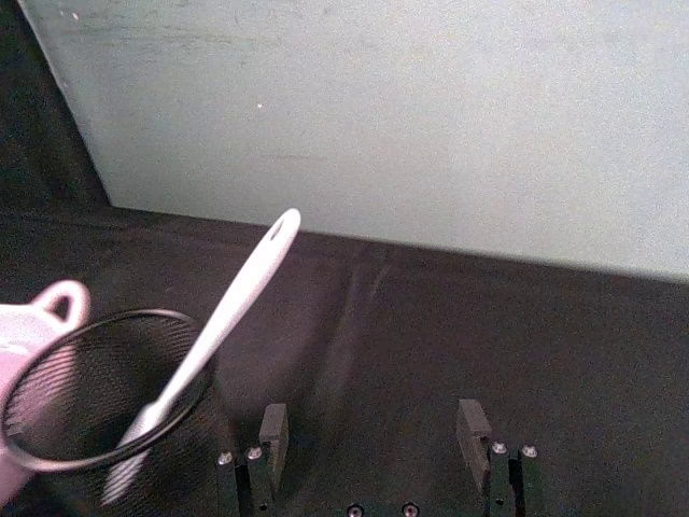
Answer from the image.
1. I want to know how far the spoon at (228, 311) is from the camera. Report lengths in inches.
Depth: 7.1 inches.
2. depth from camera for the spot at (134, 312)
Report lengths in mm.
Approximately 228 millimetres.
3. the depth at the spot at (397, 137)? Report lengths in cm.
69.4 centimetres from the camera.
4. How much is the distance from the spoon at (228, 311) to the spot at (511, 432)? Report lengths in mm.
I'd say 204 millimetres.
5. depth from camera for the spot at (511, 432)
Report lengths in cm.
27.3 centimetres from the camera.
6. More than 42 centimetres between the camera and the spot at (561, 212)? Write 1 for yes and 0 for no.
1
